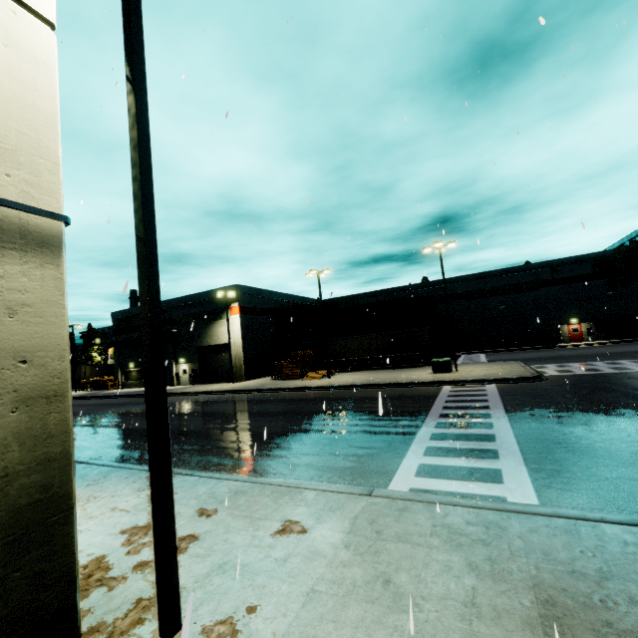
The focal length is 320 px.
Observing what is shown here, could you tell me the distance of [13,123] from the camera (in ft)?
11.5

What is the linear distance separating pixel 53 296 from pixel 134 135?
2.23 m

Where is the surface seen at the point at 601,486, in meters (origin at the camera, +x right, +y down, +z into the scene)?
(5.57, 3.31, 6.29)

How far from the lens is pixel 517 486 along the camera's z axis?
6.63m

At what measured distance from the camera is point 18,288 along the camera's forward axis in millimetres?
3371

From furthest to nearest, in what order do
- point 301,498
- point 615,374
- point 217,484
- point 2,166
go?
point 615,374, point 217,484, point 301,498, point 2,166

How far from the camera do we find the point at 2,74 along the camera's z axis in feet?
11.4

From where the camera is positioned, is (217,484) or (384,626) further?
(217,484)

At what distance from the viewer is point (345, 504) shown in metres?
6.11

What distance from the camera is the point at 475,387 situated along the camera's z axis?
1845 cm

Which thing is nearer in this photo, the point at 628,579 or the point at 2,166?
the point at 2,166

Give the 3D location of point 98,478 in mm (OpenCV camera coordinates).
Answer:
(-6230, 4514, 9000)

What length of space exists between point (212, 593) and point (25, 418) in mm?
3182

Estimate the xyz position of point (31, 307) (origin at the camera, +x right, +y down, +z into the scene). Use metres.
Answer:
(-3.11, -0.12, 3.45)

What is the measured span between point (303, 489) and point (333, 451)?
10.6 ft

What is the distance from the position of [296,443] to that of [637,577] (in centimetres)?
893

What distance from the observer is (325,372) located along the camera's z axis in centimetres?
3005

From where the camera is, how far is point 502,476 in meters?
7.18

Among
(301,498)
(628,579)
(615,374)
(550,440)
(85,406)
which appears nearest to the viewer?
(628,579)

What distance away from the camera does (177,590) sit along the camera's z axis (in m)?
3.71

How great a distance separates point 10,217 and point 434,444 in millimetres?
10488

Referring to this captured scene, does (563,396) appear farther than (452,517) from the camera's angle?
Yes

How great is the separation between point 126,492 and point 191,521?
9.48ft
